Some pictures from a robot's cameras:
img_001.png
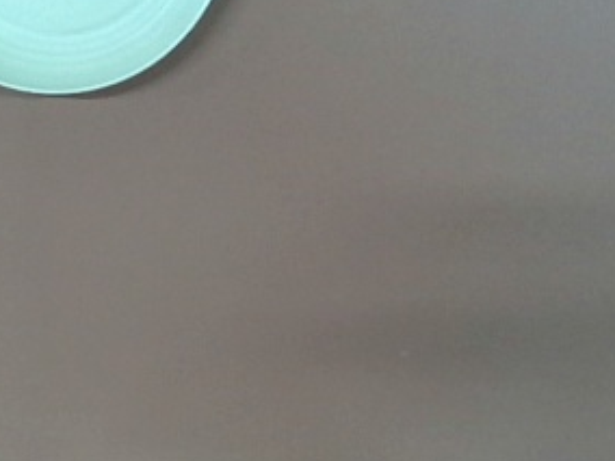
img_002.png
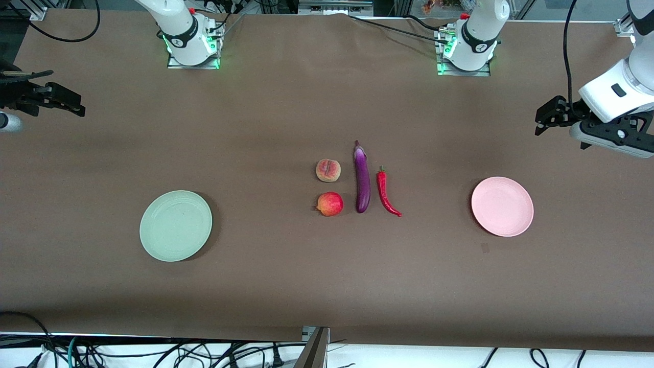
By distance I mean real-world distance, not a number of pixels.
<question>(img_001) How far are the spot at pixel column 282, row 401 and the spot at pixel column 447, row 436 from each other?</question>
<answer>Close to 12.9 cm.</answer>
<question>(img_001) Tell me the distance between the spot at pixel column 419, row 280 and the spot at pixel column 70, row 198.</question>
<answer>Somewhere around 25.4 cm.</answer>
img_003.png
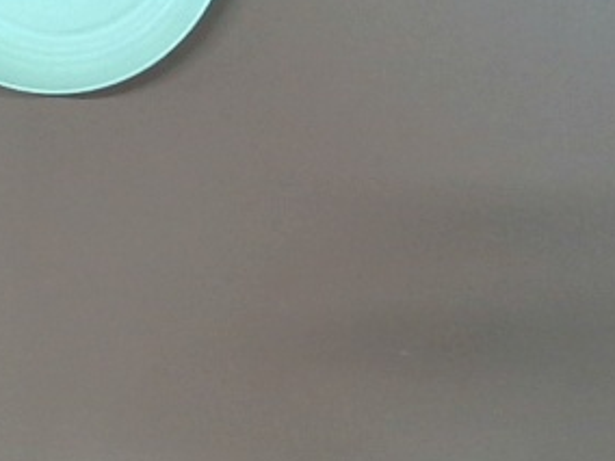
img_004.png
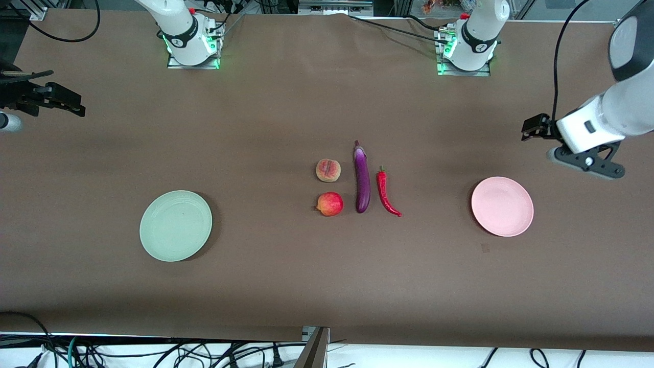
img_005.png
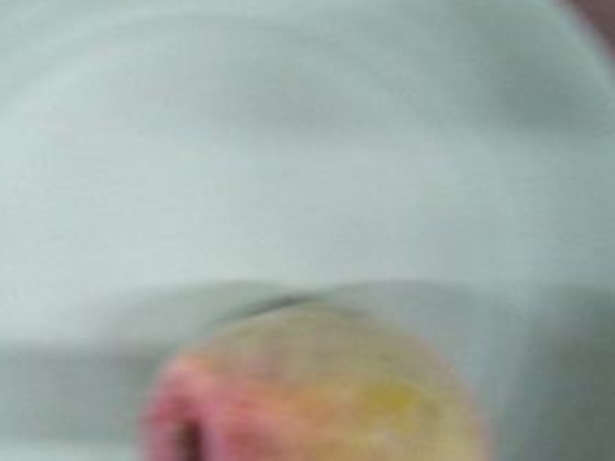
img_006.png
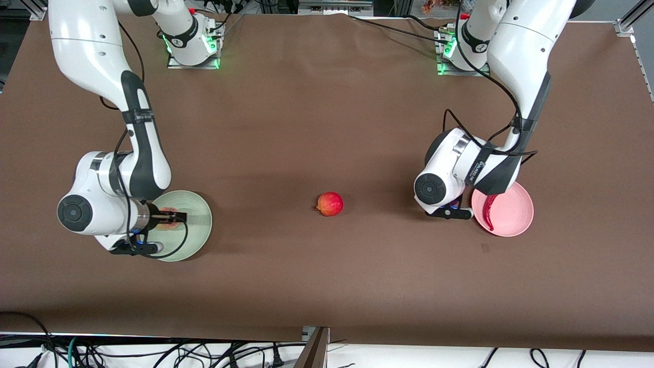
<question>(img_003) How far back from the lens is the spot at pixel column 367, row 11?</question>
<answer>Maybe 56.3 cm.</answer>
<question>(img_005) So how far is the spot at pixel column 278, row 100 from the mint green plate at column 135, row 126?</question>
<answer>Estimated: 3.6 cm.</answer>
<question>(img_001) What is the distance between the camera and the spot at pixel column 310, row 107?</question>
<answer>Looks like 57.4 cm.</answer>
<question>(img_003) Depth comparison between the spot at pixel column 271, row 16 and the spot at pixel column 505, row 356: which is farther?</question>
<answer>That's the spot at pixel column 505, row 356.</answer>
